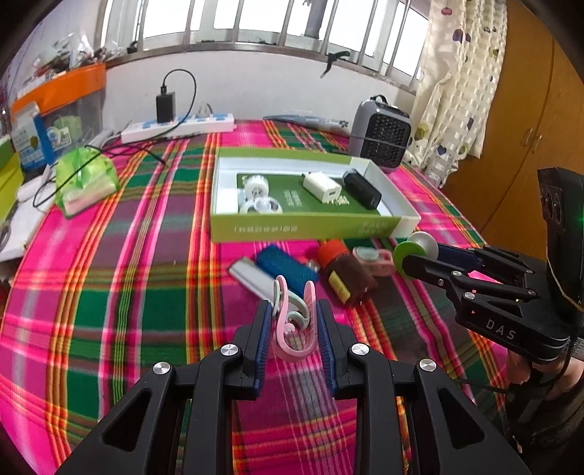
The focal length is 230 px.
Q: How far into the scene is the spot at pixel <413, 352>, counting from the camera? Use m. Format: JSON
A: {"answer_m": 0.160}
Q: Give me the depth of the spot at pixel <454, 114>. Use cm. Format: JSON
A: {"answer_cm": 61.5}
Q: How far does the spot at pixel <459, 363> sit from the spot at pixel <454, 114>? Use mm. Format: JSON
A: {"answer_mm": 957}
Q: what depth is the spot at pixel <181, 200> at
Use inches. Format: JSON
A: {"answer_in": 9.4}
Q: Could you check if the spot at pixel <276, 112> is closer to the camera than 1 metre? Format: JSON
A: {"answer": true}
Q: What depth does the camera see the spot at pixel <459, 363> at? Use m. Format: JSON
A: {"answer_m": 0.153}
